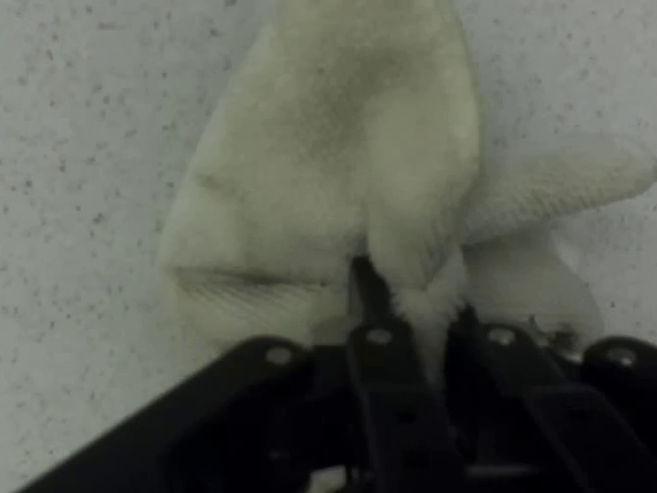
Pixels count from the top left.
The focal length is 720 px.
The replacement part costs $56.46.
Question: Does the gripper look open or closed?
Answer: Mostly closed, around some fabric

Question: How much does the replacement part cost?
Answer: $56.46

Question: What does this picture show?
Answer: A black gripper is over a crumpled off-white piece of fabric on a pale, speckled surface.

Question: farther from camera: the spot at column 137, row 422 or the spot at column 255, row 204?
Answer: the spot at column 255, row 204

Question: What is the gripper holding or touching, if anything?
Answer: It is touching a crumpled, off-white piece of fabric.

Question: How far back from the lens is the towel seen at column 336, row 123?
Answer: approx. 15.8 centimetres

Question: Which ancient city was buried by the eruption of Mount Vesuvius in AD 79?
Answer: Pompeii was buried by that eruption.

